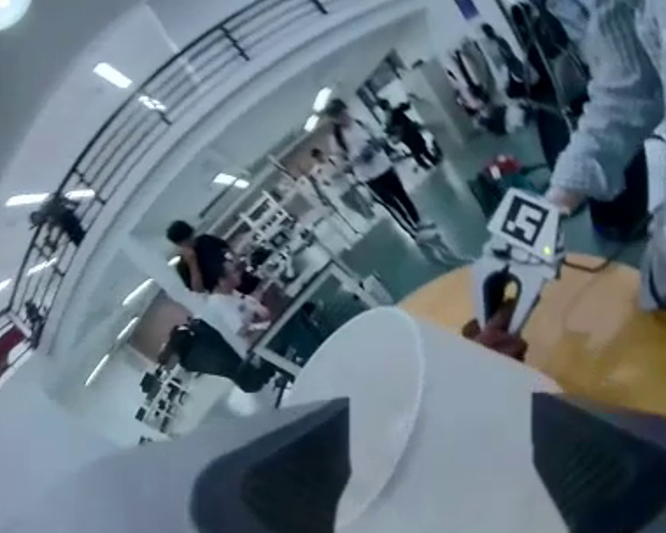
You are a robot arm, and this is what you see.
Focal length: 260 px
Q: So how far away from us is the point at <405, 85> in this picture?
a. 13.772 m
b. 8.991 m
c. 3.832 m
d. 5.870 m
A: c
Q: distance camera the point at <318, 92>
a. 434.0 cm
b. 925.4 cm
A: a
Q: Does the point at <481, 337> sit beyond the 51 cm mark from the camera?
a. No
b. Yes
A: a
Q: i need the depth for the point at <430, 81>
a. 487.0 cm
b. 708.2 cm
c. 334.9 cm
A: c
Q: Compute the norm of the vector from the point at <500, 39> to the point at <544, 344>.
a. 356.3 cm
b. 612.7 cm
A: a
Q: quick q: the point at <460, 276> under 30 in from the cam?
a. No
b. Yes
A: b
